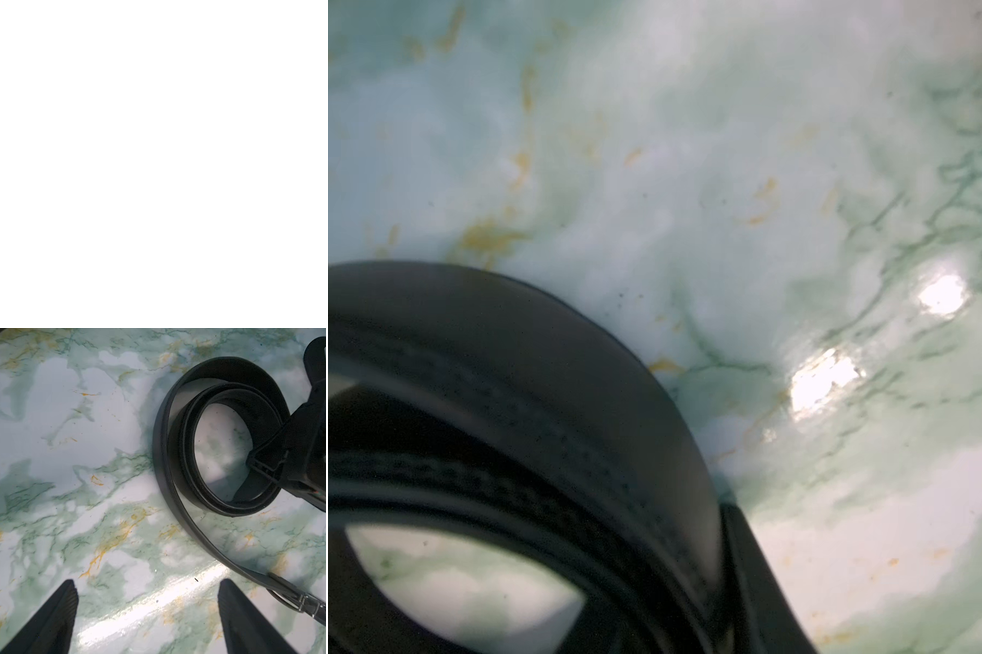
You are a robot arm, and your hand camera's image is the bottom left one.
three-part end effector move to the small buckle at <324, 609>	Right by 17 cm; down by 12 cm; forward by 6 cm.
